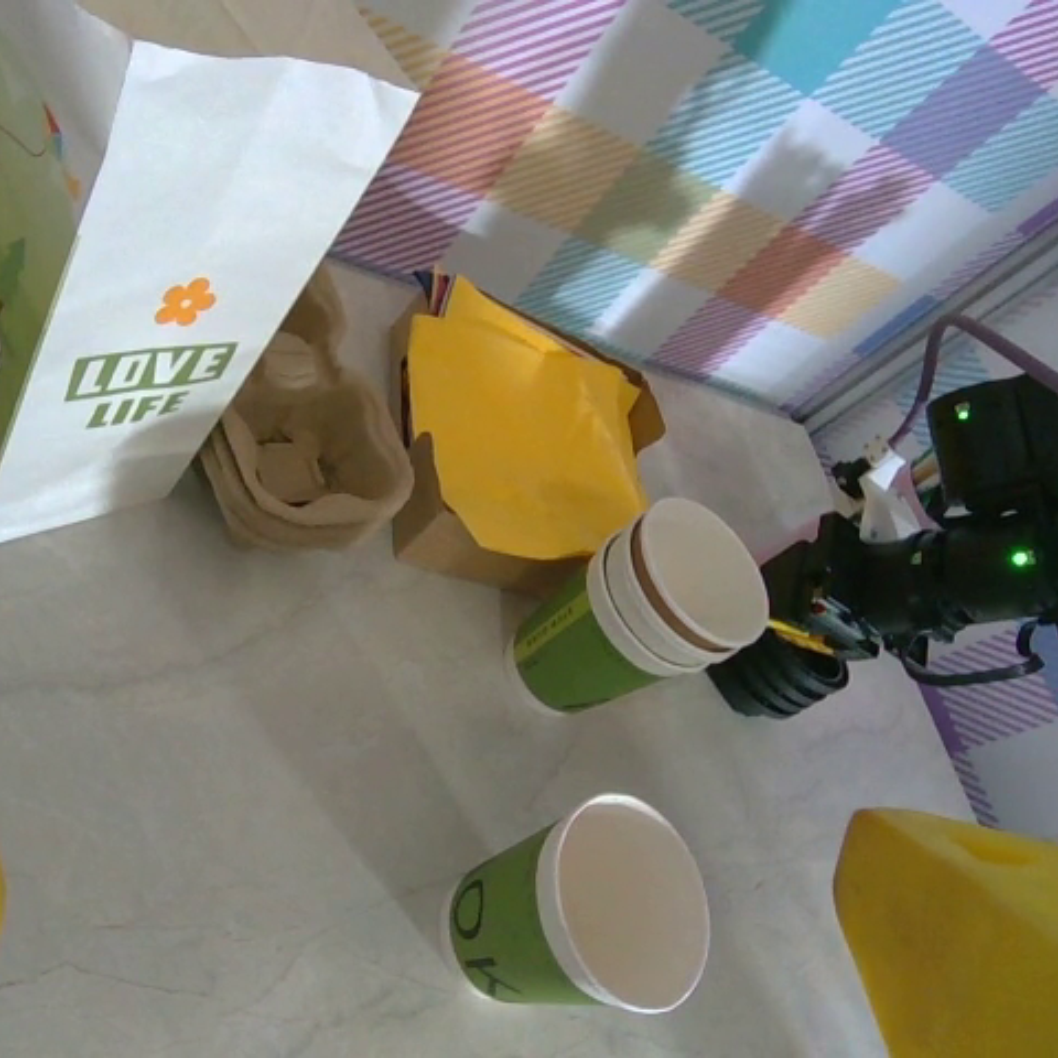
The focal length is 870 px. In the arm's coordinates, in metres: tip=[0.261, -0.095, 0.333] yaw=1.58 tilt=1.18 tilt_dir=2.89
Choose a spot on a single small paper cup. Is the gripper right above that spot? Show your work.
Single small paper cup: pixel (587, 909)
Going straight down, the gripper lands: left of the picture
Gap right in the picture: about 0.229 m
Gap up in the picture: about 0.070 m
Picture right, in the arm's axes = (cos(yaw), sin(yaw)) = (cos(1.58), sin(1.58)) = (-0.009, 1.000)
Picture up, in the arm's axes = (-sin(yaw), cos(yaw)) = (-1.000, -0.009)
Move = gap right * picture right + gap up * picture up = 0.229 * (-0.009, 1.000) + 0.070 * (-1.000, -0.009) = (-0.072, 0.228) m
Target = tip + move = (0.261, -0.095) + (-0.072, 0.228) = (0.189, 0.133) m
Length of the move = sqrt((-0.072)^2 + 0.228^2) = 0.239 m
Lined up (within 0.02 m)? 0.239 >= 0.02, so no
